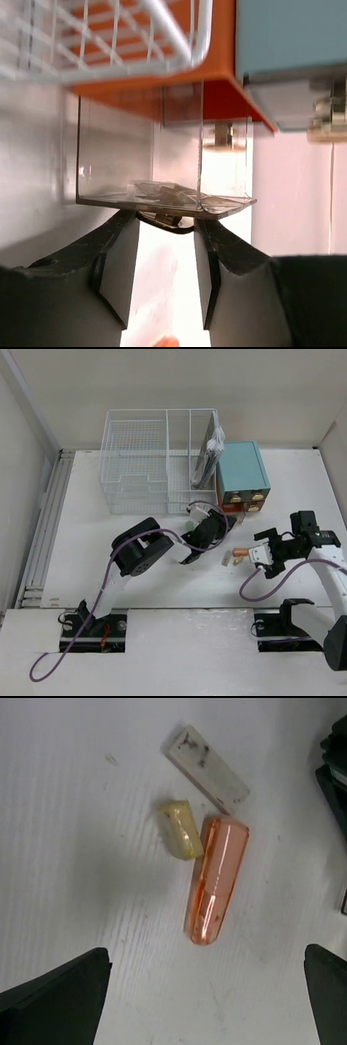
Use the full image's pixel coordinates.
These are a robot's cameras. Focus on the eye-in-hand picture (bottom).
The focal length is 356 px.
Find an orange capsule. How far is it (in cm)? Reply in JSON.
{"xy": [217, 879], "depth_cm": 22.8}
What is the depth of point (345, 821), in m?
0.243
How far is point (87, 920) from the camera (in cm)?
21.2
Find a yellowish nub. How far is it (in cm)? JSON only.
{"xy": [179, 828], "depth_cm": 20.0}
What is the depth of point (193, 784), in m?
0.218
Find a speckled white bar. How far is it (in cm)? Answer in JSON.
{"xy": [205, 767], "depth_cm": 20.7}
